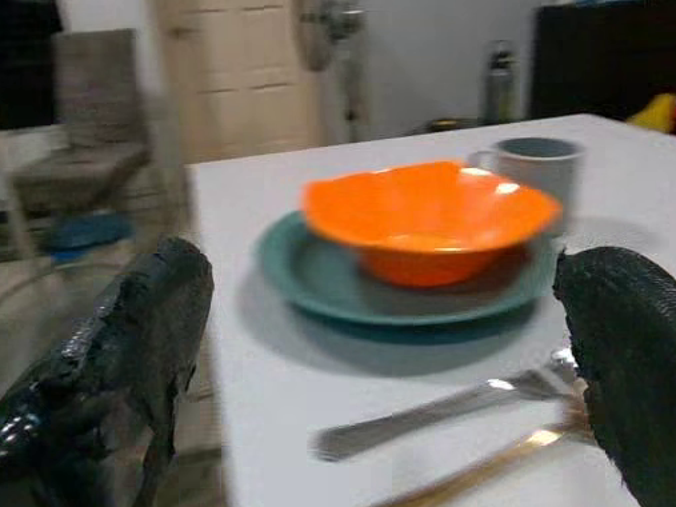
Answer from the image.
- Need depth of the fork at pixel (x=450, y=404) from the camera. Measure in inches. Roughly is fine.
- 12 in
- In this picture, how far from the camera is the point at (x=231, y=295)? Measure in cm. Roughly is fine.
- 41 cm
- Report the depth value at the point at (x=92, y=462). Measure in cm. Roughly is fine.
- 6 cm
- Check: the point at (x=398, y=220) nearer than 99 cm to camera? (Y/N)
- Y
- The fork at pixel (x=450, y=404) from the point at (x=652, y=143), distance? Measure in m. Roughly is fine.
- 0.67 m
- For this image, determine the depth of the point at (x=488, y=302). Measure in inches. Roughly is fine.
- 14 in
